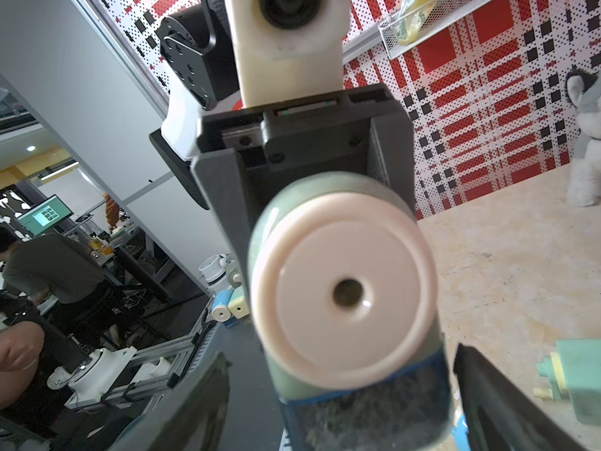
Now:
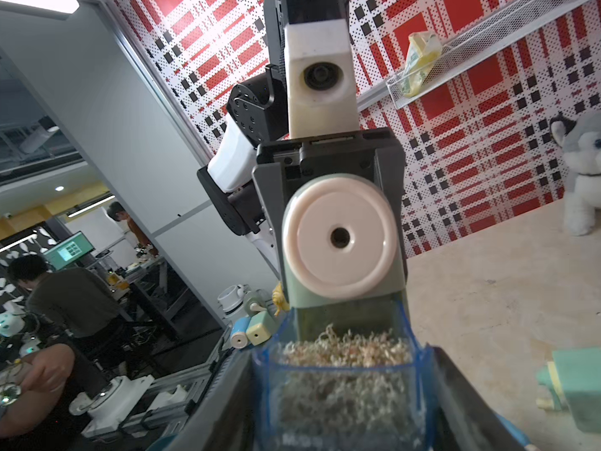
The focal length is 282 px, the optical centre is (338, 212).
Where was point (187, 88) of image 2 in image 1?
[143, 31]
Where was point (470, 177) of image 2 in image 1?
[469, 140]
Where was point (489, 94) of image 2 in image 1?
[497, 42]
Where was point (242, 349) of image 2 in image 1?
[224, 323]
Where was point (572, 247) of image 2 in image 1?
[576, 218]
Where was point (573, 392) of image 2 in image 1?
[579, 388]
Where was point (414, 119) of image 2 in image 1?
[410, 72]
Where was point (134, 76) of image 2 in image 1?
[77, 15]
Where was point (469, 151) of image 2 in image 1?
[469, 111]
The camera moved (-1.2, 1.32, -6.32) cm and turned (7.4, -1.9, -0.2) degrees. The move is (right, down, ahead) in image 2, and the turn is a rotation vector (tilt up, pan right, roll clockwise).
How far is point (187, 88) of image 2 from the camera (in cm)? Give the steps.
In image 1: (143, 31)
Lens distortion: small, but non-square pixels can throw off triangulation
Estimated depth: about 74.5 cm
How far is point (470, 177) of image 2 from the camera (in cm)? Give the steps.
In image 1: (469, 140)
Lens distortion: small
Without the rotation = (469, 140) rotated by (-7.4, 1.9, 0.2) degrees = (477, 177)
Parallax in x = 477 - 470 = 7 px, too small to triangulate
Estimated depth: about 76.1 cm
